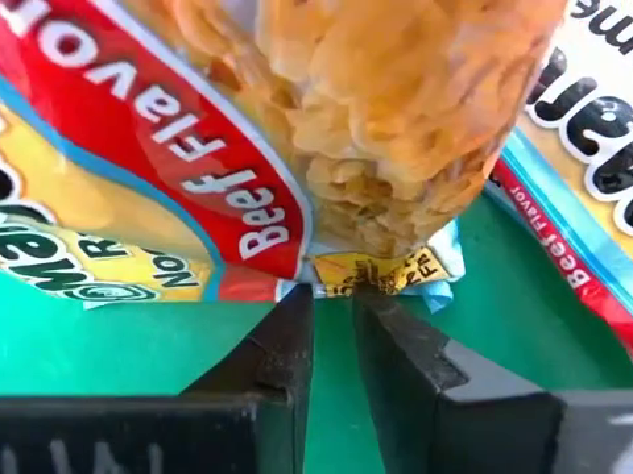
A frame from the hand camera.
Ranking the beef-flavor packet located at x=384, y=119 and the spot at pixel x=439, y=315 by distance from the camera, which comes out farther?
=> Probably the spot at pixel x=439, y=315.
